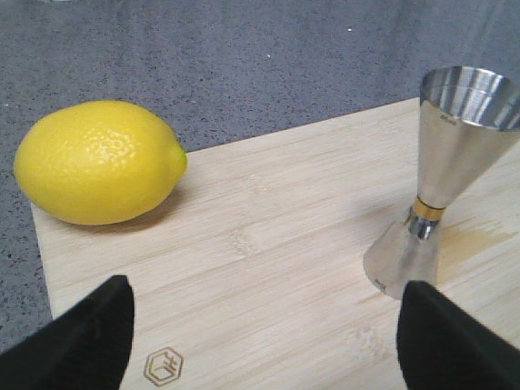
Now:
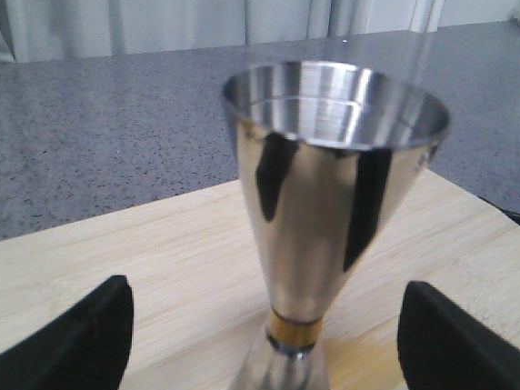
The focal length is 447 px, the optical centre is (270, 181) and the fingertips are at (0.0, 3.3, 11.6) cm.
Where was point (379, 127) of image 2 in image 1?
[501, 109]
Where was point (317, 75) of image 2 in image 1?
[470, 74]
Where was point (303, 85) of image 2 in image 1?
[461, 79]
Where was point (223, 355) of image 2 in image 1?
[364, 228]
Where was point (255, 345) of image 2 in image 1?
[400, 218]
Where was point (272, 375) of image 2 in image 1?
[410, 235]
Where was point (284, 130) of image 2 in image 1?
[445, 105]
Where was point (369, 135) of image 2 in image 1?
[494, 113]
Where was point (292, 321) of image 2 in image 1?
[429, 206]
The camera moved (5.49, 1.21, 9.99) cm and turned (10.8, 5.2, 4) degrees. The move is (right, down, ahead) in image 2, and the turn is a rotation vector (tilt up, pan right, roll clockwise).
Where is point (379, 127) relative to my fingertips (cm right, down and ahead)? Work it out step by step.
In image 1: (501, 109)
Lens distortion: small
With the camera's turn undone = (501, 109) rotated by (-10.8, -5.2, -4) degrees = (446, 181)
Disparity in x = 446 − 379 = 67 px
Pixels from centre = 446 − 270 = 176 px
Depth = (focal length × move right − pixels from centre × move ahead) / disparity = (447 × 5.49 − 176 × 9.99) / 67 = (2454.03 − 1758.24) / 67 = 695.79 / 67 = 10.4 cm
Right of the camera = (x − centre x) × depth / focal length = (379 − 270) × 10.4 / 447 = 2.5 cm
Down from the camera = (y − centre y) × depth / focal length = (127 − 181) × 10.4 / 447 = -1.3 cm
From the fingertips = (right, down, depth) − fingertips = (2.5, -1.3, 10.4) − (0.0, 3.3, 11.6) = (2.5, -4.6, -1.2) cm
Between the fingers? no
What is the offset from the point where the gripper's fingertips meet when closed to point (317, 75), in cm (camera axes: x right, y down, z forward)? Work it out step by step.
In image 1: (470, 74)
Lens distortion: small
With the camera's turn undone = (470, 74) rotated by (-10.8, -5.2, -4) degrees = (414, 151)
Disparity in x = 414 − 317 = 97 px
Pixels from centre = 414 − 270 = 144 px
Depth = (focal length × move right − pixels from centre × move ahead) / disparity = (447 × 5.49 − 144 × 9.99) / 97 = (2454.03 − 1438.56) / 97 = 1015.47 / 97 = 10.5 cm
Right of the camera = (x − centre x) × depth / focal length = (317 − 270) × 10.5 / 447 = 1.1 cm
Down from the camera = (y − centre y) × depth / focal length = (75 − 181) × 10.5 / 447 = -2.5 cm
From the fingertips = (right, down, depth) − fingertips = (1.1, -2.5, 10.5) − (0.0, 3.3, 11.6) = (1.1, -5.8, -1.1) cm
Between the fingers? no
